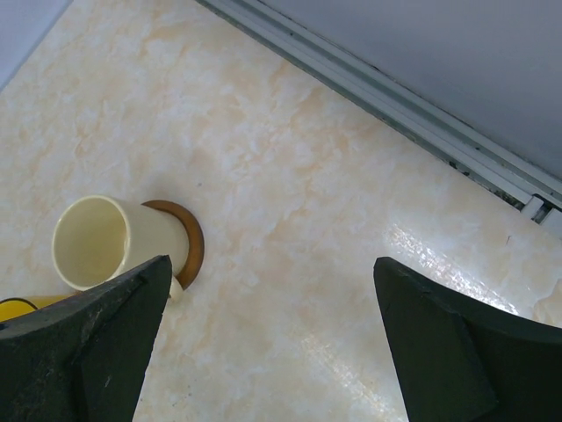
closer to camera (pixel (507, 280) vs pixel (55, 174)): Pixel (507, 280).
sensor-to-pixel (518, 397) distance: 6 centimetres.
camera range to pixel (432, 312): 9 centimetres.
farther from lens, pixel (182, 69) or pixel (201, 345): Pixel (182, 69).
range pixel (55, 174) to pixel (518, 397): 51 centimetres.
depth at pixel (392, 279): 13 centimetres.
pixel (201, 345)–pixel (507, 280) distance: 29 centimetres.
